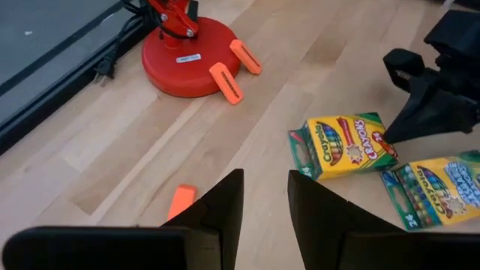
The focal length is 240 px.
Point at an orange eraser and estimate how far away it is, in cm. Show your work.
Pixel: (238, 48)
Opposite edges: (232, 40), (260, 72)
Span in the image = √((260 − 232)² + (72 − 40)²) = 43 px
Actual span ≈ 6.1 cm
Distance from the camera = focal length × actual span / span in the image = 240 × 6.1 / 43 = 34.0 cm
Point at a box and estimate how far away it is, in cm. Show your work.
Pixel: (339, 145)
Opposite edges: (292, 152), (382, 138)
Span in the image = √((382 − 292)² + (152 − 138)²) = 91 px
Actual span ≈ 10.9 cm
Distance from the camera = focal length × actual span / span in the image = 240 × 10.9 / 91 = 28.7 cm
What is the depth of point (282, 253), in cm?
25.7
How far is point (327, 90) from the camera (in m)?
0.36
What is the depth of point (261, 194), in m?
0.29
